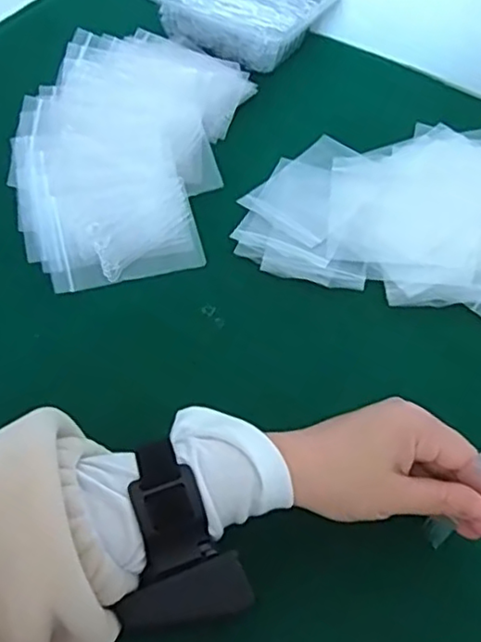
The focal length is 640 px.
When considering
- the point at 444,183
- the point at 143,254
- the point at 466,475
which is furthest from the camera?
the point at 444,183

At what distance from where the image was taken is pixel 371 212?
54.3 cm

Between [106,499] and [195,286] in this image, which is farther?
[195,286]

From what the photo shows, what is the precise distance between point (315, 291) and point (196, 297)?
93 millimetres

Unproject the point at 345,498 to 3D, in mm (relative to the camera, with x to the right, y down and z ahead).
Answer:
(56, 96, 349)

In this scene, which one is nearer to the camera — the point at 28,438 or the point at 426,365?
the point at 28,438

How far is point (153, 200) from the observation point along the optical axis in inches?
20.54

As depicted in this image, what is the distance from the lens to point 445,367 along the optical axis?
0.51 metres

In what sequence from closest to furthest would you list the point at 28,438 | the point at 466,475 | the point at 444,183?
the point at 28,438 < the point at 466,475 < the point at 444,183

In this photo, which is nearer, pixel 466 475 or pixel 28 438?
pixel 28 438

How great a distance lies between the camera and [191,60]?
59.7cm

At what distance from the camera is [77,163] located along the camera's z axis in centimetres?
52.6

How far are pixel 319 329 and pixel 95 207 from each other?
0.20m

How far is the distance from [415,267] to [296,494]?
233 mm

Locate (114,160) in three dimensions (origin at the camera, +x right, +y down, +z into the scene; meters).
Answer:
(-0.105, -0.132, 0.531)

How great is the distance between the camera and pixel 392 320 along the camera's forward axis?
51.1 centimetres

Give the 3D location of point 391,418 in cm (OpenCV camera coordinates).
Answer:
(8.3, 5.4, 35.8)

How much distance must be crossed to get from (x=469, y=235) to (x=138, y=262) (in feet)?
0.86

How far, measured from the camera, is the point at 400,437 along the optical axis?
35.2cm

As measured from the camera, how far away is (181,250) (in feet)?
1.68

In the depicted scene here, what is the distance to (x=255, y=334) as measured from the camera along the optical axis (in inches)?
20.03

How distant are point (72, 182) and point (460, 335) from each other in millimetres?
329
